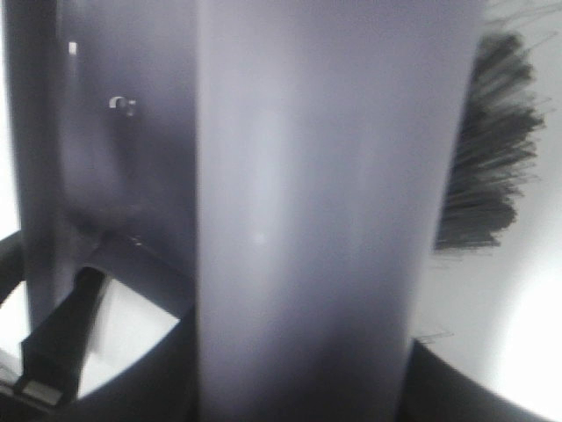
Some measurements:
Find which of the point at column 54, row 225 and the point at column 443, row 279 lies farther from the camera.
point at column 54, row 225
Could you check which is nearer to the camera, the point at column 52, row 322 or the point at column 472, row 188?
point at column 472, row 188
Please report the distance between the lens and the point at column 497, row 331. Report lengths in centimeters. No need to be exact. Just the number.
14
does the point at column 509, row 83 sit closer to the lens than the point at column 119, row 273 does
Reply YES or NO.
YES
